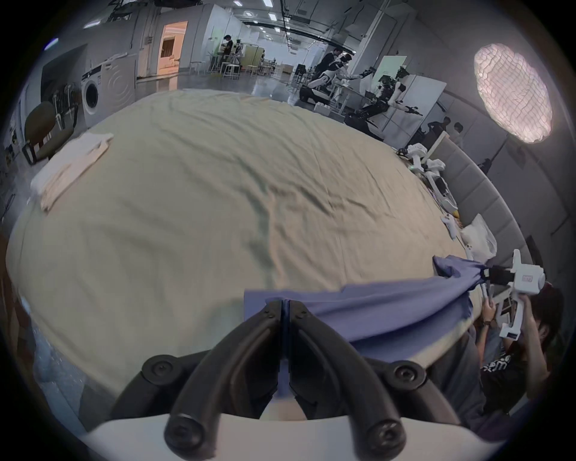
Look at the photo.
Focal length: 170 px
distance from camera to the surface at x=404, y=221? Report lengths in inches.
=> 16
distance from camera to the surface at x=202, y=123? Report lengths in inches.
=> 15
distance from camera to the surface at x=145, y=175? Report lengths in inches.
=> 9
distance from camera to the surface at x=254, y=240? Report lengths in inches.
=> 9
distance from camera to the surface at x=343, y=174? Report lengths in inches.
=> 16
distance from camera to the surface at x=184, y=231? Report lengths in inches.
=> 8
